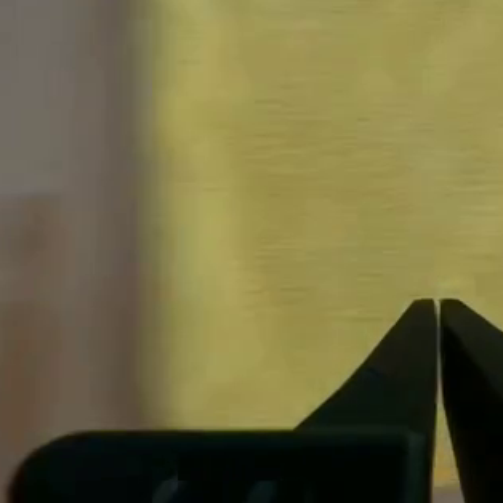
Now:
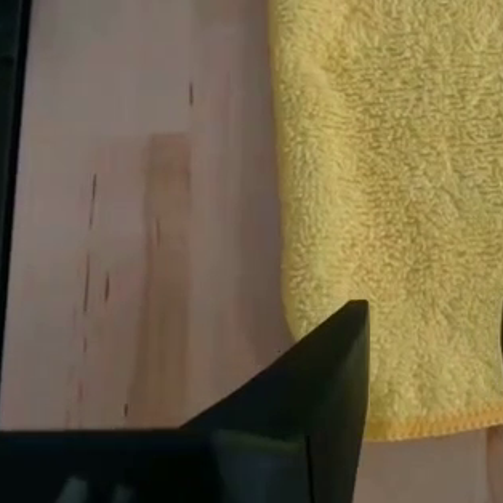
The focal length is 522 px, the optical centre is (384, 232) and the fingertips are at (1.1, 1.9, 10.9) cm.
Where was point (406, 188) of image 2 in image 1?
[292, 239]
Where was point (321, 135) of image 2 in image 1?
[201, 192]
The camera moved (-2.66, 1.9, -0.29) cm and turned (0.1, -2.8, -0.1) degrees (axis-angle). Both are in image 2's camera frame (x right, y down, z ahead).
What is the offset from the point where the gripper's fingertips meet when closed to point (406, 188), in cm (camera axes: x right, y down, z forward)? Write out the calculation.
In image 1: (292, 239)
Lens distortion: small
With the camera's turn undone = (292, 239) rotated by (-0.1, 2.8, 0.1) degrees = (318, 240)
Parallax in x = 318 − 406 = -88 px
Pixels from centre = 318 − 384 = -66 px
Depth = (focal length × move right − pixels from centre × move ahead) ÷ parallax = (522 × (-2.66) − (-66) × (-0.29)) ÷ (-88) = (-1388.52 − 19.14) ÷ (-88) = -1407.66 ÷ (-88) = 16.0 cm
Right of the camera = (x − centre x) × depth ÷ focal length = (406 − 384) × 16.0 ÷ 522 = 0.7 cm
Down from the camera = (y − centre y) × depth ÷ focal length = (188 − 232) × 16.0 ÷ 522 = -1.3 cm
Offset = (right, down, depth) − fingertips = (0.7, -1.3, 16.0) − (1.1, 1.9, 10.9) = (-0.4, -3.2, 5.1) cm
Between the fingers? no
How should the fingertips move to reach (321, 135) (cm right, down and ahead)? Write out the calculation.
In image 1: (201, 192)
Lens distortion: small
With the camera's turn undone = (201, 192) rotated by (-0.1, 2.8, 0.1) degrees = (229, 193)
Parallax in x = 229 − 321 = -92 px
Pixels from centre = 229 − 384 = -155 px
Depth = (focal length × move right − pixels from centre × move ahead) ÷ parallax = (522 × (-2.66) − (-155) × (-0.29)) ÷ (-92) = (-1388.52 − 44.95) ÷ (-92) = -1433.47 ÷ (-92) = 15.6 cm
Right of the camera = (x − centre x) × depth ÷ focal length = (321 − 384) × 15.6 ÷ 522 = -1.9 cm
Down from the camera = (y − centre y) × depth ÷ focal length = (135 − 232) × 15.6 ÷ 522 = -2.9 cm
Offset = (right, down, depth) − fingertips = (-1.9, -2.9, 15.6) − (1.1, 1.9, 10.9) = (-3.0, -4.8, 4.7) cm
Between the fingers? no
